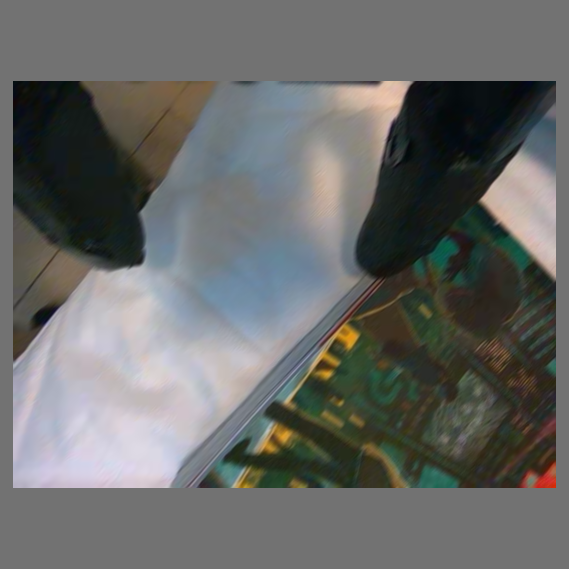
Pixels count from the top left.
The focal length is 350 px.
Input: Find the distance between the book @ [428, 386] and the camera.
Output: 4.5 inches.
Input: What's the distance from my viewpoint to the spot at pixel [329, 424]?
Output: 4.3 inches.
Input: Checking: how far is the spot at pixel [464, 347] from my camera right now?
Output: 4.6 inches.
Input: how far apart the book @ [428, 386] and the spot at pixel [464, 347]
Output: 0.7 inches.
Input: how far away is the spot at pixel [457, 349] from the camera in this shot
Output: 4.6 inches.
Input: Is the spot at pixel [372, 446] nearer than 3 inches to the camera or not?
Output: No.
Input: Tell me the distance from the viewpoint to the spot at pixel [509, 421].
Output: 4.7 inches.
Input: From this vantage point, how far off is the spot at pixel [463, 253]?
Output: 4.6 inches.
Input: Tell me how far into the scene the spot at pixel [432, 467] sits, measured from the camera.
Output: 4.5 inches.
